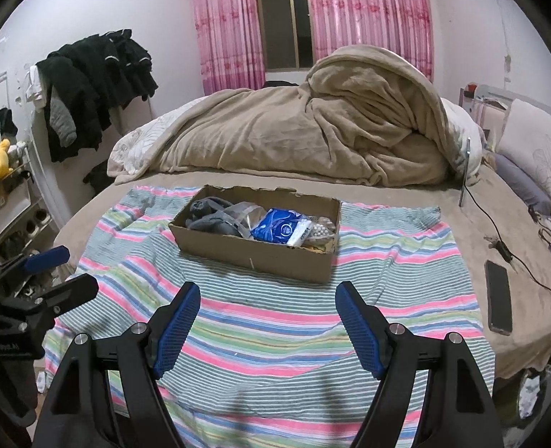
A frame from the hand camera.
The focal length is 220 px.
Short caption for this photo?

Robot grippers facing a bed

Need the farther of the heaped tan blanket at pixel [307, 133] and the blue-and-white packet at pixel [282, 228] from the camera.

the heaped tan blanket

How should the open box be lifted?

Keep it level, supporting both sides

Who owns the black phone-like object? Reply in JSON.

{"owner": null, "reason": "can't tell from the photo"}

Estimate the real-world distance between point [245, 358] and the blue-and-white packet at pixel [282, 228].

17.9 cm

